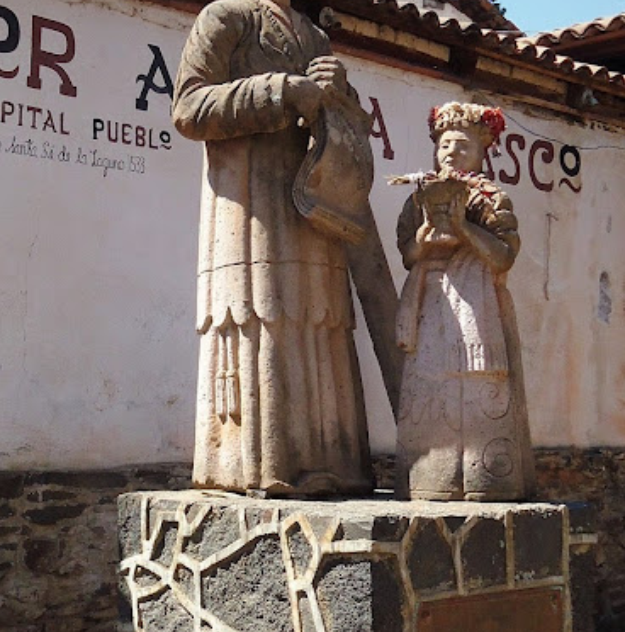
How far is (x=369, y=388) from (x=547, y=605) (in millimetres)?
3555

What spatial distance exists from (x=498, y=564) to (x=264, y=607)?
29.0 inches

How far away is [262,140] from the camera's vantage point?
382 centimetres

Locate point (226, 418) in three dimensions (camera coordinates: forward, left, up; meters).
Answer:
(3.68, 0.30, -0.36)

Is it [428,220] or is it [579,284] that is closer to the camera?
[428,220]

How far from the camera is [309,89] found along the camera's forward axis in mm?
3622

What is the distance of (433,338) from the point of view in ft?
11.9

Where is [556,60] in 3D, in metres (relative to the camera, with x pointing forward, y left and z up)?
(7.86, -1.73, 1.81)

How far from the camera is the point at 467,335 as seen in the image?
3.57 metres

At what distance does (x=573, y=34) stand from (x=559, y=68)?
750 millimetres

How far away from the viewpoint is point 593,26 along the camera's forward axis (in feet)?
27.5

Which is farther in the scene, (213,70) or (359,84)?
(359,84)

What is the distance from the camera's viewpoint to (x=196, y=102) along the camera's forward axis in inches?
148

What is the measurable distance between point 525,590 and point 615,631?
16.4 feet

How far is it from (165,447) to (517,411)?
9.09 feet

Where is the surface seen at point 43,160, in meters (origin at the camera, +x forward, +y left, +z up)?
(5.59, 1.40, 0.80)

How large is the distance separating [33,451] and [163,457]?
2.54ft

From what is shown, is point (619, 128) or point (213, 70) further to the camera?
point (619, 128)

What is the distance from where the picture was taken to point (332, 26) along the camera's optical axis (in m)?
6.84

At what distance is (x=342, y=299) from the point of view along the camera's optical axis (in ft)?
12.7

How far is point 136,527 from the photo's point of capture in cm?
389

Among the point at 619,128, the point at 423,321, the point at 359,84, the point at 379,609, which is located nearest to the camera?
the point at 379,609

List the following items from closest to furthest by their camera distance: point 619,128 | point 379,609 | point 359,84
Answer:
1. point 379,609
2. point 359,84
3. point 619,128
